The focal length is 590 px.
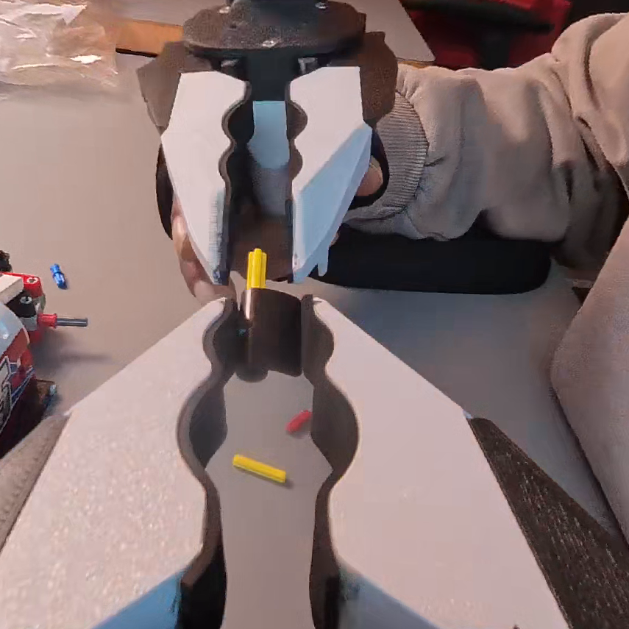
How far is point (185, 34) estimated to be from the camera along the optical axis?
0.241 metres

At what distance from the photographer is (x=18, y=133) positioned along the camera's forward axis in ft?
1.530

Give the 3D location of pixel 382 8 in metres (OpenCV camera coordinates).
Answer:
(0.093, -0.435, 0.903)

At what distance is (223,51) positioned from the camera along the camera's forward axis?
0.231 meters

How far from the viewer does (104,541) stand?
71mm

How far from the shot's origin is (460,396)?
1.002 ft

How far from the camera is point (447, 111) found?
35.7 cm

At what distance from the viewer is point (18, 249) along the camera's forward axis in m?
0.343

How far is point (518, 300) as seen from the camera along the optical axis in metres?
0.387

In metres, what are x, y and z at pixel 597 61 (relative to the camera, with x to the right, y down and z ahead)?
(0.170, -0.151, 0.389)

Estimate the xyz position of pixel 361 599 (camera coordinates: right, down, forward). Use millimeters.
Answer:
(5, 33, 67)

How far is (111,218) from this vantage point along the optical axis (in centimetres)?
38.9
